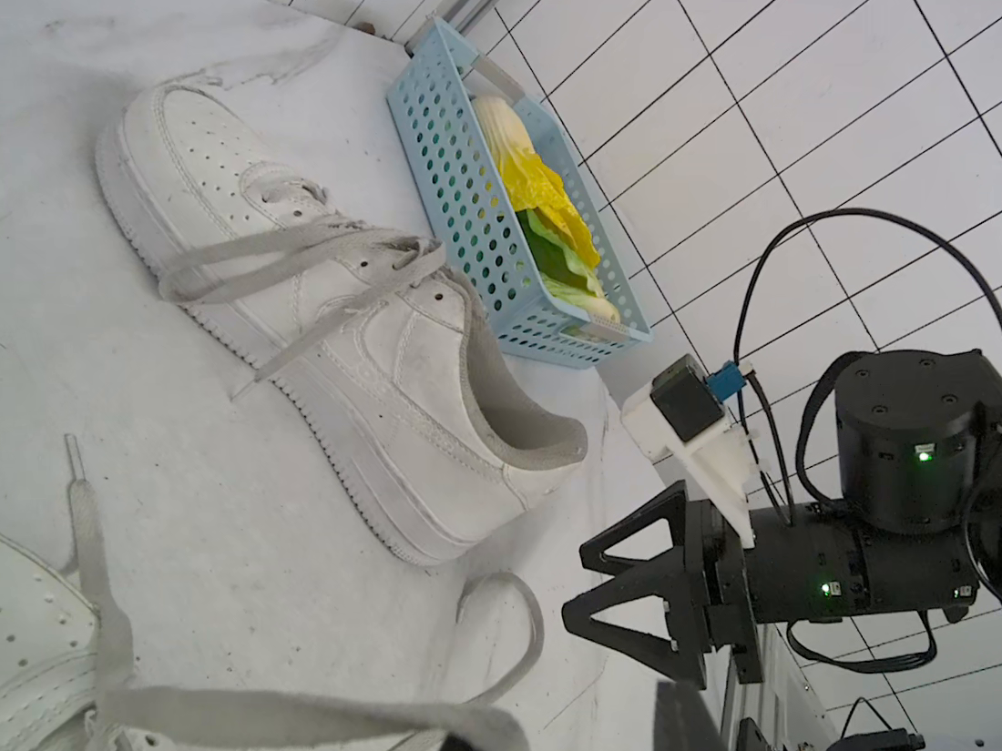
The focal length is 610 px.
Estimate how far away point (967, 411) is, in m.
0.243
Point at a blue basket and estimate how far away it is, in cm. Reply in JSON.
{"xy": [540, 328], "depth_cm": 49.1}
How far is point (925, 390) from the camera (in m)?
0.255
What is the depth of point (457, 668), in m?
0.345
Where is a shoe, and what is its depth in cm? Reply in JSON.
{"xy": [340, 305], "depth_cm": 28.6}
